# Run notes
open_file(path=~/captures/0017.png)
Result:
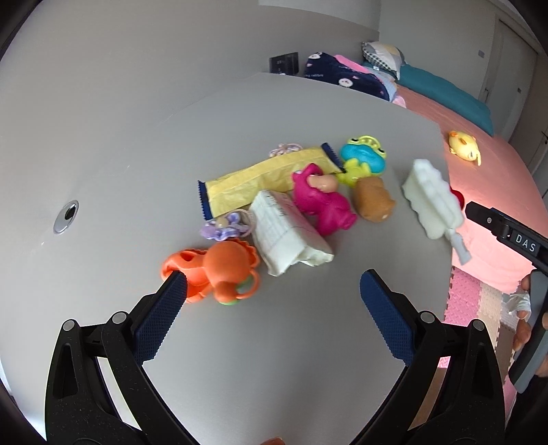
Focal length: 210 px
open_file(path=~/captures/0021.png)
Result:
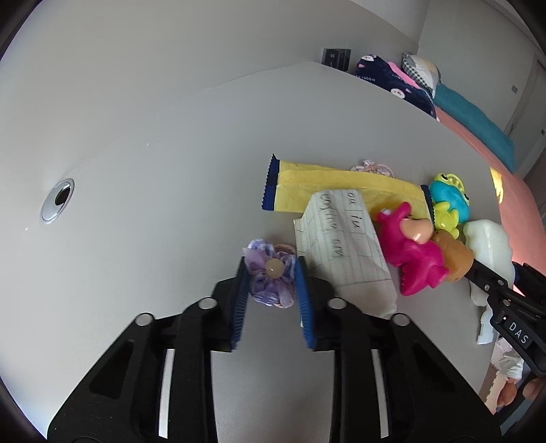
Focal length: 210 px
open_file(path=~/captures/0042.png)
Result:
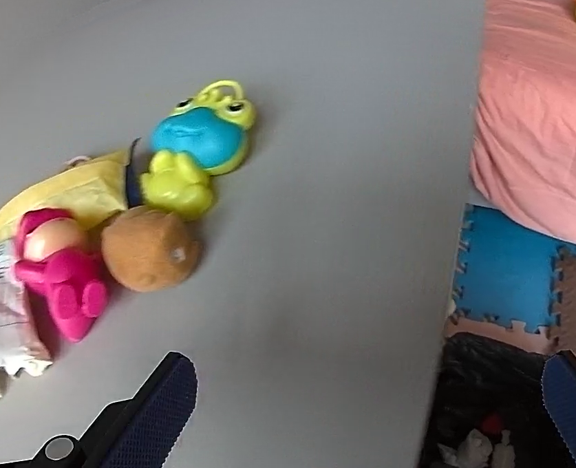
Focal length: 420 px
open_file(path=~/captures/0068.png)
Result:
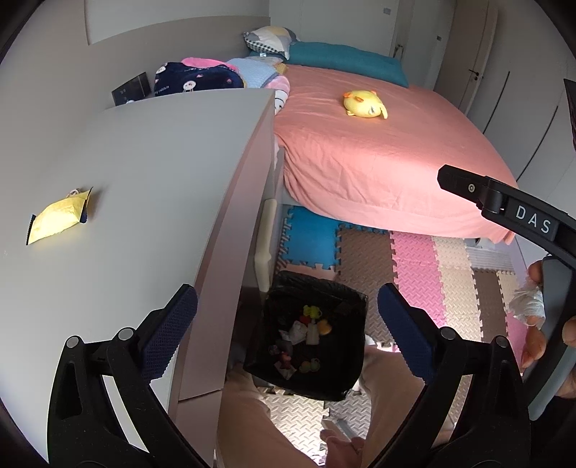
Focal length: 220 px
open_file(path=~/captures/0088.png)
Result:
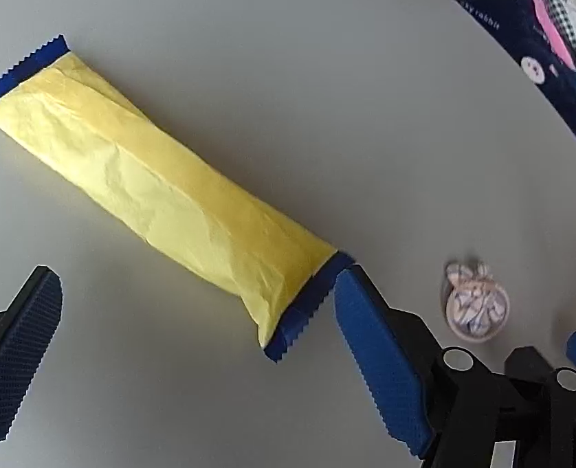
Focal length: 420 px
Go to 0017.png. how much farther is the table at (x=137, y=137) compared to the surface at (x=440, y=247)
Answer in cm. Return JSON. {"result_cm": 13.8}
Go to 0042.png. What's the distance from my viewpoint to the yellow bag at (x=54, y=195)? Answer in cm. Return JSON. {"result_cm": 20.1}
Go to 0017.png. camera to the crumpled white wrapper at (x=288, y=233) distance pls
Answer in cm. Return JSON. {"result_cm": 15.1}
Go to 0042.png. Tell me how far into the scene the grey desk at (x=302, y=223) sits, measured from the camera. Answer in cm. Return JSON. {"result_cm": 19.1}
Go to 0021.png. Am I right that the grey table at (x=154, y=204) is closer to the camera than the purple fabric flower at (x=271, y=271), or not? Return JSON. {"result": false}
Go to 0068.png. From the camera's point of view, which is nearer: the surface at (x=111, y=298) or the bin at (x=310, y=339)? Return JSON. {"result": "surface at (x=111, y=298)"}
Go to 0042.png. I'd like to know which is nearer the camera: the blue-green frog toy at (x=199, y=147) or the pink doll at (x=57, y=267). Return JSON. {"result": "pink doll"}
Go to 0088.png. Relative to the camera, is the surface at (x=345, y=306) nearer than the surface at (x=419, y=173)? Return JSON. {"result": true}
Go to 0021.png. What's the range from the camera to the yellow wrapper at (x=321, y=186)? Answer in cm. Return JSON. {"result_cm": 14.4}
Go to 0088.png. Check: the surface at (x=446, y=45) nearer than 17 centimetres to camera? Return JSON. {"result": false}
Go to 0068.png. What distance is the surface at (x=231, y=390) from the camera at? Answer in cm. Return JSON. {"result_cm": 45.5}
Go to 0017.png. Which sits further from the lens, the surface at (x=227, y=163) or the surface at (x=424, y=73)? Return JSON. {"result": "surface at (x=424, y=73)"}
